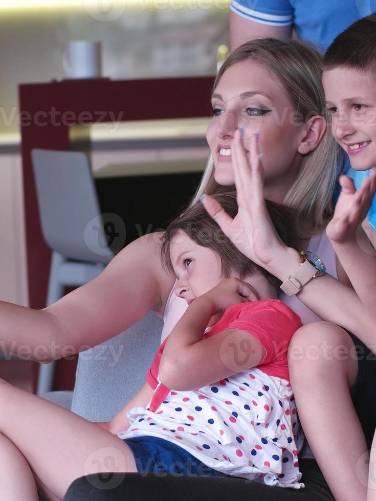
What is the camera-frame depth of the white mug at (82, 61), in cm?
589.6
